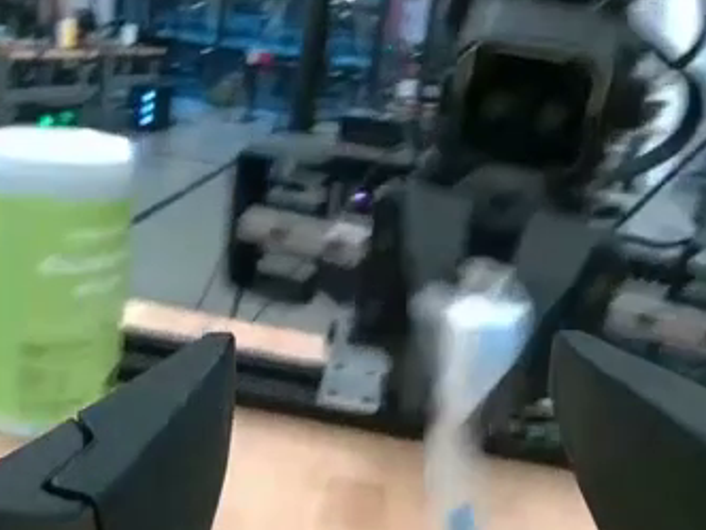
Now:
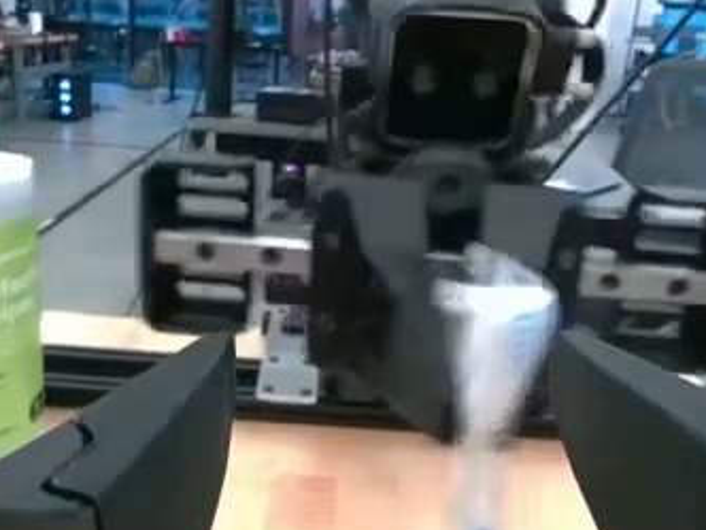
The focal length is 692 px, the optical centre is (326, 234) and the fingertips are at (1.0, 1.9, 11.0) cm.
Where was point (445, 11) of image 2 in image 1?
[528, 42]
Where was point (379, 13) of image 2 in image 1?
[467, 38]
